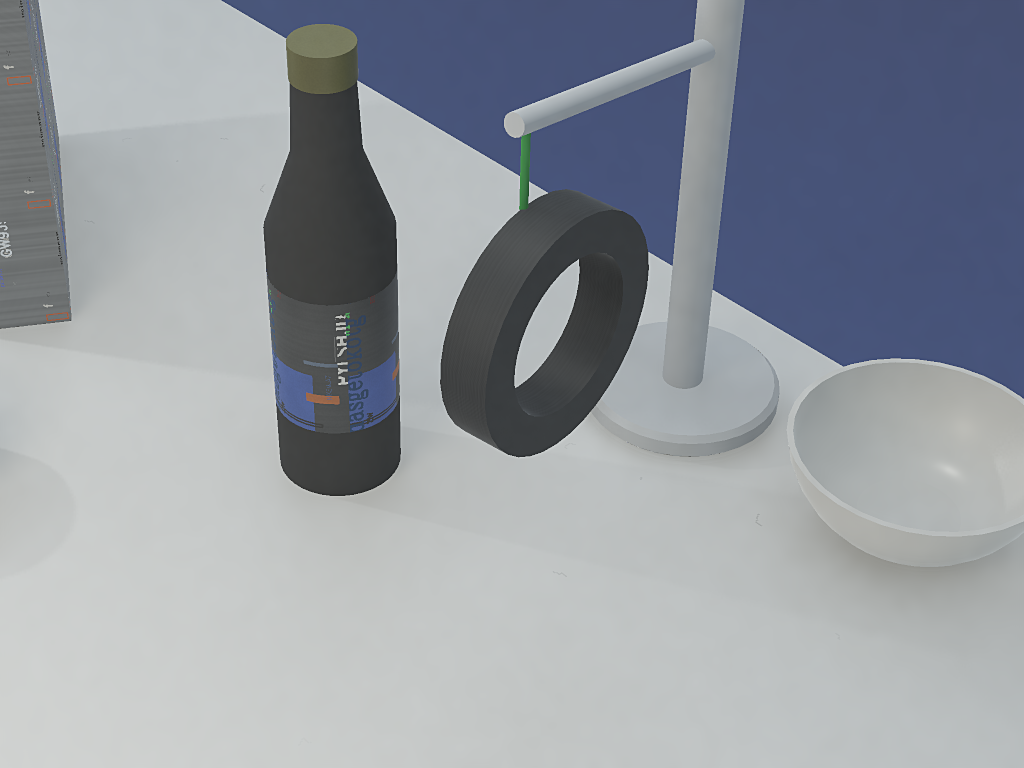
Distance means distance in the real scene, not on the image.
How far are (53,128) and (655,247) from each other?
1429 mm

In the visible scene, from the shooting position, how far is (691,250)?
0.90m

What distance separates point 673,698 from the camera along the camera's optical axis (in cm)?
80.8

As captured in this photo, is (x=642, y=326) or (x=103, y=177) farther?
(x=103, y=177)

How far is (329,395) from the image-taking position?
86.5cm

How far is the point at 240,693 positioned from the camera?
80.5 centimetres

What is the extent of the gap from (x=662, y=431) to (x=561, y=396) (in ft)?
0.40

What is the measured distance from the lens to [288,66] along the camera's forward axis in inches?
30.91

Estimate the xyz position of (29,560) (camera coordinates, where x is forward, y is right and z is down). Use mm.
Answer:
(865, -224, 82)

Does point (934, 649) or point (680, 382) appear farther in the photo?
point (680, 382)

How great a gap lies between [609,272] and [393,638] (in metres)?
0.19

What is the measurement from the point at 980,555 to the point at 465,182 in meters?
0.42

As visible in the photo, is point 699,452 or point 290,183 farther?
point 699,452

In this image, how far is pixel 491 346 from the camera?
746 millimetres

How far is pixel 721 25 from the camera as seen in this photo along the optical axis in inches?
32.46

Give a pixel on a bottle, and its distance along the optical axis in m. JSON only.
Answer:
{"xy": [332, 282], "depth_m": 0.825}

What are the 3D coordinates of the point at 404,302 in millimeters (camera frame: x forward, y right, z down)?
(1030, -59, -45)

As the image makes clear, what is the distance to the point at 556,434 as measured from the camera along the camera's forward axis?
0.82 m
